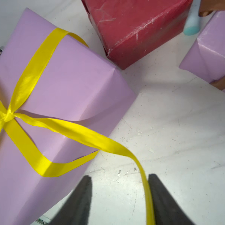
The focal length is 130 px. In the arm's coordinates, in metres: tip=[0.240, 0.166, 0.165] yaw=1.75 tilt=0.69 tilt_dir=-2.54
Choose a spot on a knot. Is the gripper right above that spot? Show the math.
Knot: pixel (7, 115)
Where the gripper would land: (144, 151)
Error right in the image: about -0.148 m
Error up in the image: about 0.051 m
Image right, in the arm's axes = (cos(yaw), sin(yaw)) = (cos(1.75), sin(1.75)) = (-0.178, 0.984)
Image up, in the arm's axes = (-sin(yaw), cos(yaw)) = (-0.984, -0.178)
Move = error right * image right + error up * image up = -0.148 * (-0.178, 0.984) + 0.051 * (-0.984, -0.178) = (-0.024, -0.155) m
Goal = tip + move = (0.240, 0.166) + (-0.024, -0.155) = (0.216, 0.011) m
Length of the move = sqrt((-0.024)^2 + (-0.155)^2) = 0.157 m
Lined up (within 0.02 m)? 0.157 >= 0.02, so no
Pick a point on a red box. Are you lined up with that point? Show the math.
Red box: pixel (135, 25)
Where the gripper would land: (144, 151)
Error right in the image: about 0.000 m
Error up in the image: about 0.182 m
Image right, in the arm's axes = (cos(yaw), sin(yaw)) = (cos(1.75), sin(1.75)) = (-0.178, 0.984)
Image up, in the arm's axes = (-sin(yaw), cos(yaw)) = (-0.984, -0.178)
Move = error right * image right + error up * image up = 0.000 * (-0.178, 0.984) + 0.182 * (-0.984, -0.178) = (-0.179, -0.032) m
Goal = tip + move = (0.240, 0.166) + (-0.179, -0.032) = (0.061, 0.134) m
Length of the move = sqrt((-0.179)^2 + (-0.032)^2) = 0.182 m
Lined up (within 0.02 m)? 0.182 >= 0.02, so no
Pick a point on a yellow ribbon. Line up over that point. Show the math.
Yellow ribbon: pixel (65, 126)
Where the gripper would land: (144, 151)
Error right in the image: about -0.066 m
Error up in the image: about 0.038 m
Image right, in the arm's axes = (cos(yaw), sin(yaw)) = (cos(1.75), sin(1.75)) = (-0.178, 0.984)
Image up, in the arm's axes = (-sin(yaw), cos(yaw)) = (-0.984, -0.178)
Move = error right * image right + error up * image up = -0.066 * (-0.178, 0.984) + 0.038 * (-0.984, -0.178) = (-0.026, -0.072) m
Goal = tip + move = (0.240, 0.166) + (-0.026, -0.072) = (0.214, 0.094) m
Length of the move = sqrt((-0.026)^2 + (-0.072)^2) = 0.077 m
Lined up to begin with (within 0.02 m)? 0.077 >= 0.02, so no
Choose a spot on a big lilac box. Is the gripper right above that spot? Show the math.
Big lilac box: pixel (67, 78)
Where the gripper would land: (144, 151)
Error right in the image: about -0.067 m
Error up in the image: about 0.089 m
Image right, in the arm's axes = (cos(yaw), sin(yaw)) = (cos(1.75), sin(1.75)) = (-0.178, 0.984)
Image up, in the arm's axes = (-sin(yaw), cos(yaw)) = (-0.984, -0.178)
Move = error right * image right + error up * image up = -0.067 * (-0.178, 0.984) + 0.089 * (-0.984, -0.178) = (-0.076, -0.082) m
Goal = tip + move = (0.240, 0.166) + (-0.076, -0.082) = (0.164, 0.084) m
Length of the move = sqrt((-0.076)^2 + (-0.082)^2) = 0.112 m
Lined up (within 0.02 m)? 0.112 >= 0.02, so no
